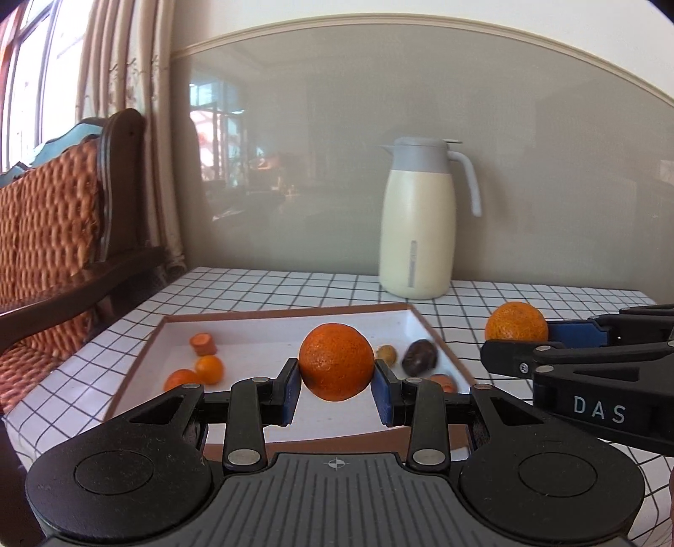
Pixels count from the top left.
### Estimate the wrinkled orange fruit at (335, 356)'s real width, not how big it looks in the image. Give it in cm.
Roughly 3.6 cm.

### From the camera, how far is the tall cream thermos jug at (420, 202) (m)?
Roughly 0.481 m.

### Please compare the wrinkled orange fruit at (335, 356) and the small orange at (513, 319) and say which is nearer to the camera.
The wrinkled orange fruit.

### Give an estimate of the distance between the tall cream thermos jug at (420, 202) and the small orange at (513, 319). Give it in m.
Roughly 0.361 m.

